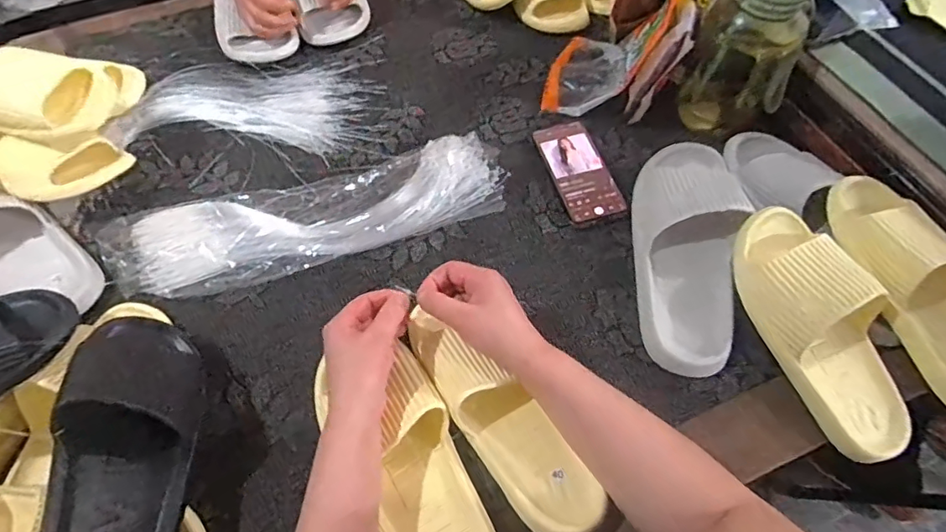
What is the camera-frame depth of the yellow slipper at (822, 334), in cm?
53.1
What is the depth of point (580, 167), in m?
0.689
